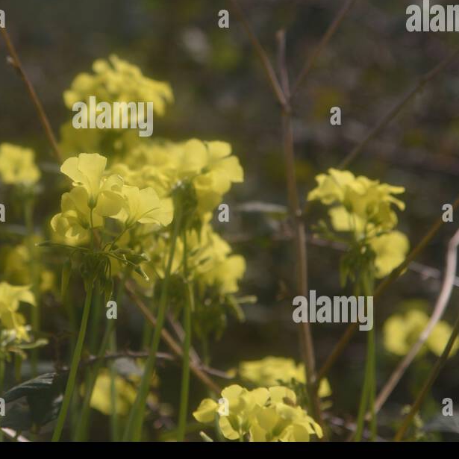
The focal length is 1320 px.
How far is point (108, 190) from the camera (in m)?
0.575
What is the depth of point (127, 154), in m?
0.697
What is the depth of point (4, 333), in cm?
63.9
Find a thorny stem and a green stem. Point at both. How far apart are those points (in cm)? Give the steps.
Thorny stem: at (28, 86), depth ≈ 65.9 cm
Green stem: at (152, 348), depth ≈ 61.3 cm
Gap in the image plane ≈ 13.8 cm
Depth gap = 65.9 - 61.3 = 4.6 cm
Distance = √(gap in the image plane² + depth gap²) = √(13.8² + 4.6²) = 14.5 cm
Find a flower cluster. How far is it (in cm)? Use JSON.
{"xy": [258, 415], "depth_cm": 57.9}
